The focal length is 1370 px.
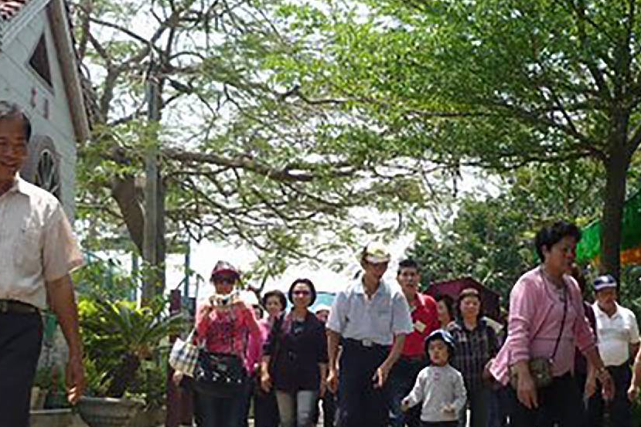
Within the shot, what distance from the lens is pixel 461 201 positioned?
3066cm

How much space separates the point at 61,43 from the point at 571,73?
6.77 metres

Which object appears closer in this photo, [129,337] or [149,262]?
[129,337]

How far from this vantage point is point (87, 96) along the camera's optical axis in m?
22.7

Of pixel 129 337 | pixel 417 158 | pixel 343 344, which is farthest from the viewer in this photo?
pixel 417 158

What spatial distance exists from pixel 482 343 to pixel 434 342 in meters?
2.36

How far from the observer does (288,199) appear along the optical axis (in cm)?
3017

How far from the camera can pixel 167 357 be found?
22.1 metres

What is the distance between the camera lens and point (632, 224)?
15882 millimetres

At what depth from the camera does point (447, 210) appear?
102ft

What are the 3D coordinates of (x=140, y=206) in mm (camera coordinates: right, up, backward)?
(-4021, 152, -30643)

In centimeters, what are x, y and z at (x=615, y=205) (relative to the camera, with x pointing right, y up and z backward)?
(403, 10, -1885)

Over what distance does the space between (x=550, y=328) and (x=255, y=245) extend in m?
24.1

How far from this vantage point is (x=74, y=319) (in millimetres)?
6057

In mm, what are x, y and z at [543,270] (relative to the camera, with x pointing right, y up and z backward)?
(1426, -368, -8805)

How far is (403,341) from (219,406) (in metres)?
1.60

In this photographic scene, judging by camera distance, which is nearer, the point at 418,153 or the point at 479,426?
the point at 479,426

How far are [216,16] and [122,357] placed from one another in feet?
41.9

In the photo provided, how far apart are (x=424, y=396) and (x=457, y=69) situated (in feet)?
26.1

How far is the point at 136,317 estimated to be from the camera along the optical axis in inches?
695

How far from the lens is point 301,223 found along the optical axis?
3111 centimetres

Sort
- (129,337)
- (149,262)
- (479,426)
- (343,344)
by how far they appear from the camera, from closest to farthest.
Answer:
(343,344) → (479,426) → (129,337) → (149,262)

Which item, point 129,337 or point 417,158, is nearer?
point 129,337
